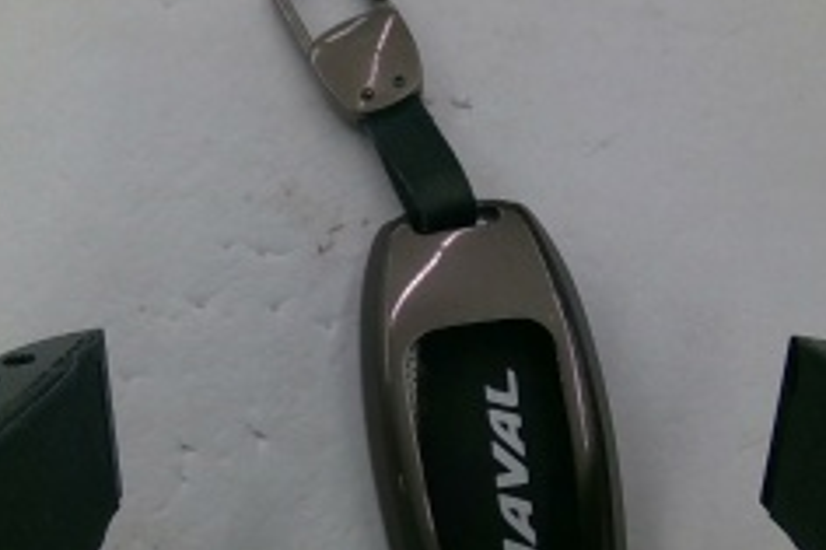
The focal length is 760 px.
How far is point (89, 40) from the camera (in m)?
0.16
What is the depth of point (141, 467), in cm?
14.7
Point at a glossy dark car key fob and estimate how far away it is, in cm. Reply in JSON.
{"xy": [484, 397], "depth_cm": 13.1}
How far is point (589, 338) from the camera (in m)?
0.13
